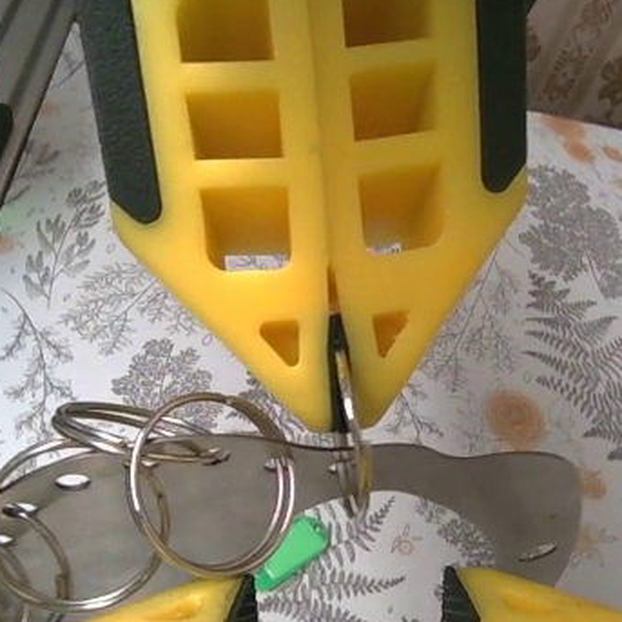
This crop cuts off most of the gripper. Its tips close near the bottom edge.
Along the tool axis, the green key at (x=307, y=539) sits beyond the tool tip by 20cm.
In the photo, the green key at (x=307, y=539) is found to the left of the gripper.
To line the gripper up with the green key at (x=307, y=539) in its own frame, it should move 2cm left and 17cm down.
